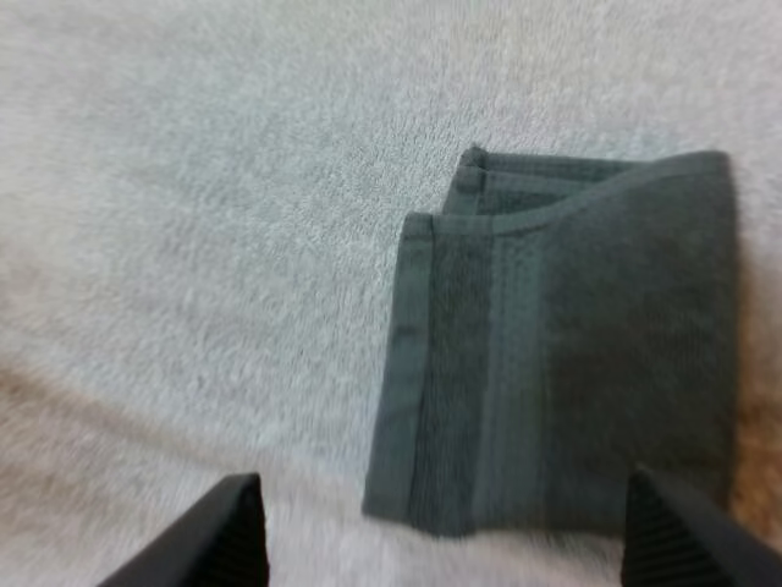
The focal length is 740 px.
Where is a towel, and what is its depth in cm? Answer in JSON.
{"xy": [563, 327], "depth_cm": 29.5}
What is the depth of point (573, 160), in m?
0.314
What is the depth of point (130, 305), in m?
0.386
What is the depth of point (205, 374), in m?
0.367
